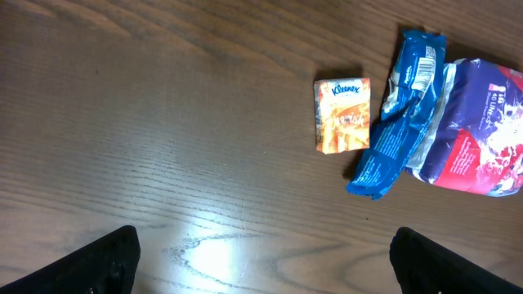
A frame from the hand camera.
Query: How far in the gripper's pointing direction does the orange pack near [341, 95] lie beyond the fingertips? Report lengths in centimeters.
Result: 18.5 centimeters
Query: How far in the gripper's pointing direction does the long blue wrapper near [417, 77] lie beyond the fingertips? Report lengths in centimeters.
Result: 20.2 centimeters
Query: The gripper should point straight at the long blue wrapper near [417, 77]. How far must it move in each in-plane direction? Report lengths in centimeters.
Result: right: 15.7 centimeters, up: 1.8 centimeters
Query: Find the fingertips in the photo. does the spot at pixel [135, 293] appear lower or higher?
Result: lower
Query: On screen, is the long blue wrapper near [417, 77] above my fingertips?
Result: yes
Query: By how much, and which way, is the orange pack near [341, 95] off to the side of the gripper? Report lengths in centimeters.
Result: right: 7.7 centimeters
